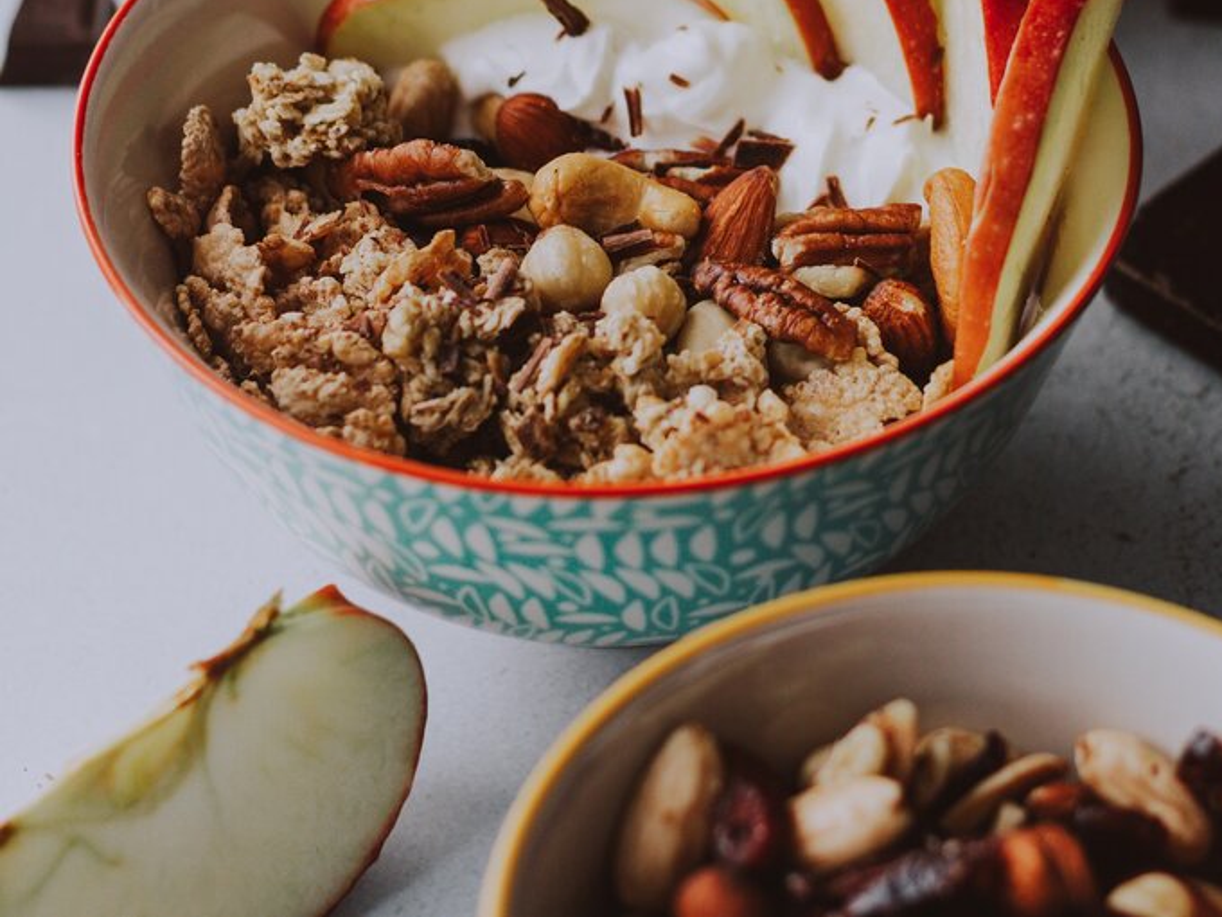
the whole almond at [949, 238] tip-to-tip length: 2.4 centimeters
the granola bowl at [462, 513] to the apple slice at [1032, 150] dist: 8.6 centimeters
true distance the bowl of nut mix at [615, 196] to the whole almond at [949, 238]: 4.8 centimeters
